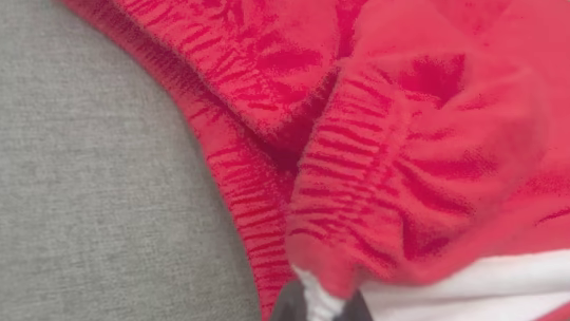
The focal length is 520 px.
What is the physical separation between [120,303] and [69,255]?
0.067 ft

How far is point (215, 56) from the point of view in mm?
183

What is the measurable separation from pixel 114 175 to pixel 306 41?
76 millimetres

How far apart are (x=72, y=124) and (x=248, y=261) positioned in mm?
72

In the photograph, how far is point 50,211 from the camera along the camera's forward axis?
0.155 m

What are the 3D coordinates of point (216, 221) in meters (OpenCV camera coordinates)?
(-0.021, 0.020, 0.167)

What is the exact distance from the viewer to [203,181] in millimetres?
174

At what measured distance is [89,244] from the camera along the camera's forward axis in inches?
5.98

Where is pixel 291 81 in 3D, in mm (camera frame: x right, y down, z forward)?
(3, -24, 173)

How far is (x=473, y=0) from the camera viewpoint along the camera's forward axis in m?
0.248

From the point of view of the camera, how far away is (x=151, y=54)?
0.196 metres

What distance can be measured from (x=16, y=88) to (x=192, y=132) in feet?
0.183

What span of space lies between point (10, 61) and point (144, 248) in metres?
0.079

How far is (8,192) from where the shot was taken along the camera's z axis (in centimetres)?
15.5

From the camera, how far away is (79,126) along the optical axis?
0.174m

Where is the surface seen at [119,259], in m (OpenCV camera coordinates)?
(-0.048, 0.029, 0.152)

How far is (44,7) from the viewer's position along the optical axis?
0.662 ft

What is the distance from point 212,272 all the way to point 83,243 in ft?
0.122
